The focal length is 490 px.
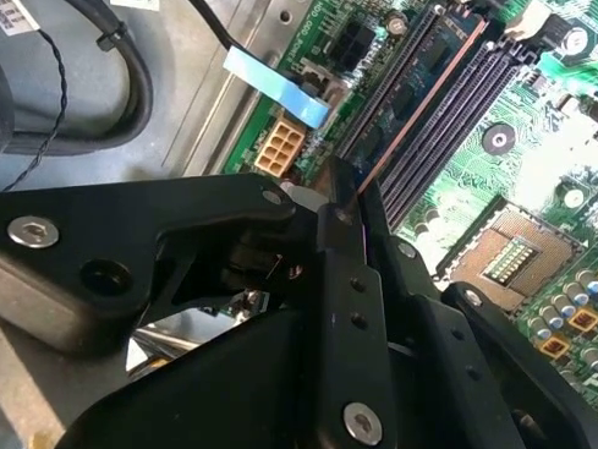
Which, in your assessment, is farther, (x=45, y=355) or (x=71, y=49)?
(x=71, y=49)

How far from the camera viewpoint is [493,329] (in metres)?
0.105

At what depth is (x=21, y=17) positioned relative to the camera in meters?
0.159

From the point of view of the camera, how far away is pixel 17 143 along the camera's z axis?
0.177 metres

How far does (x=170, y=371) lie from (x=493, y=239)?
153 millimetres

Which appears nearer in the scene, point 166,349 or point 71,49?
point 71,49

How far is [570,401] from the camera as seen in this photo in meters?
0.090

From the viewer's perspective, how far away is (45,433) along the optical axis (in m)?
0.063

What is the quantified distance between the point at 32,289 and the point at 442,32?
0.427 feet

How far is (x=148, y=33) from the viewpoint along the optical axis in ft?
0.558

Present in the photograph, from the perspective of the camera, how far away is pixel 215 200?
0.326 feet

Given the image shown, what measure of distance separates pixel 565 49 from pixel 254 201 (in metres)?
0.120

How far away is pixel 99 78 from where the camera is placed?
180mm

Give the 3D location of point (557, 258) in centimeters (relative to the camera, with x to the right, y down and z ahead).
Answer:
(10.5, 1.4, 19.1)

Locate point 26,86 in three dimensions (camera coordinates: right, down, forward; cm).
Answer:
(-10.1, -5.2, 18.3)

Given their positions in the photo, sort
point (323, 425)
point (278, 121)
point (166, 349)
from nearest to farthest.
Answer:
1. point (323, 425)
2. point (278, 121)
3. point (166, 349)

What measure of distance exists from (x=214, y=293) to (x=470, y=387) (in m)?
0.055

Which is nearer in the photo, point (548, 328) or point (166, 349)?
point (548, 328)

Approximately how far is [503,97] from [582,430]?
11.4 cm

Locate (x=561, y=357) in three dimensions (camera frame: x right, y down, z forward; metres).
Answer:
(0.123, 0.062, 0.220)

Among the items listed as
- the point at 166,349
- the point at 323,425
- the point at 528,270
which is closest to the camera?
the point at 323,425

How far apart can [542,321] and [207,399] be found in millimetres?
184

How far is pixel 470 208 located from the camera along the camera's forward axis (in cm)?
18.3
